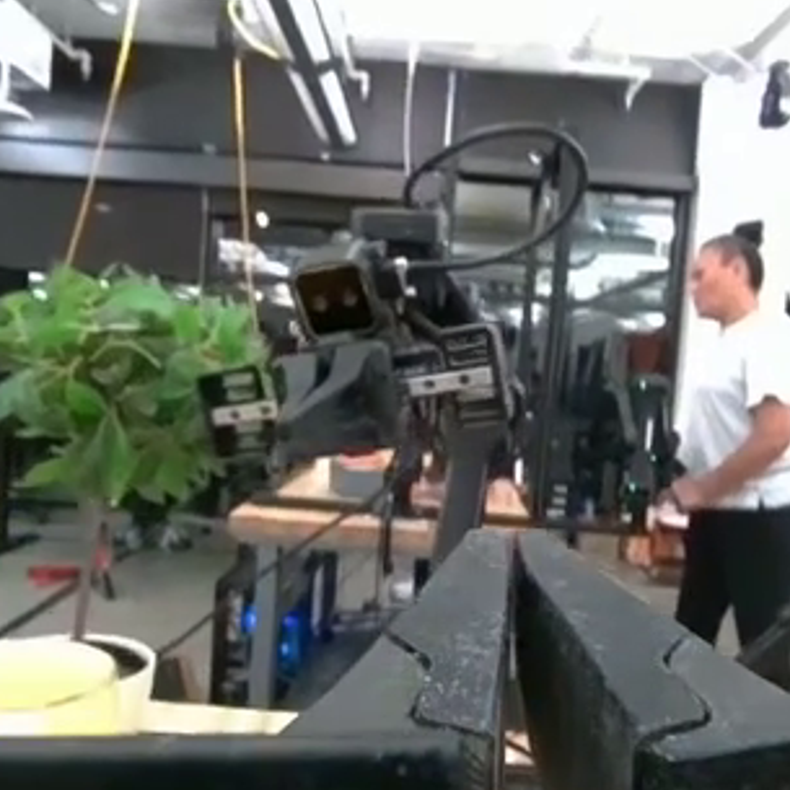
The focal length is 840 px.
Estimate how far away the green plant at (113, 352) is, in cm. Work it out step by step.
Real span ≈ 16.7 cm
Edges: (71, 492), (136, 277)
Span in pixels = √((136 - 71)² + (492 - 277)²) = 225 px
Distance = focal length · real span / span in pixels = 840 · 16.7 / 225 = 62.3 cm
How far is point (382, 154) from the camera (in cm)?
504.1
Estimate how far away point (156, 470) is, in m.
0.62
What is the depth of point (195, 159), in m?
4.98
